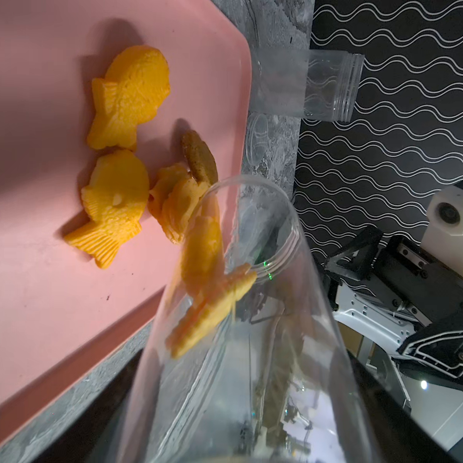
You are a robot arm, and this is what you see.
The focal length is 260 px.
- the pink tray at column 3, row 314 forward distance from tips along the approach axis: 2.1 cm
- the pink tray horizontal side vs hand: Left
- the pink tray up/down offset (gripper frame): Up: 0.3 cm
